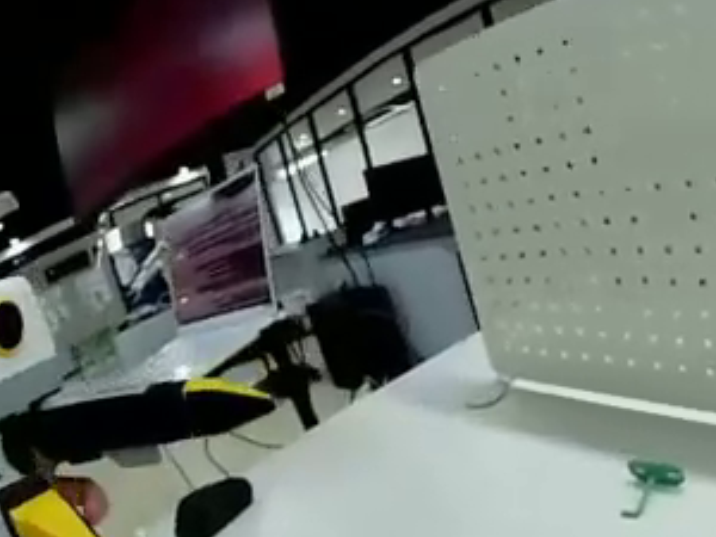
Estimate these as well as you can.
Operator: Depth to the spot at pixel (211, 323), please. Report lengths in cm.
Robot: Close to 91.8cm.
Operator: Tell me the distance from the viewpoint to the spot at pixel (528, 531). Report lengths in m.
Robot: Roughly 0.301m from the viewpoint.
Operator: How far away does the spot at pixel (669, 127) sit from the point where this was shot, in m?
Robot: The camera is 0.303m from the spot at pixel (669, 127).
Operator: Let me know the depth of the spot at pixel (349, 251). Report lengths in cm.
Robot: Depth: 302.1cm.
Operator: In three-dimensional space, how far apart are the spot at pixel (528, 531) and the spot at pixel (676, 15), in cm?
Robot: Around 38.4cm.
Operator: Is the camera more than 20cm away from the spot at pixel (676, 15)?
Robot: Yes.
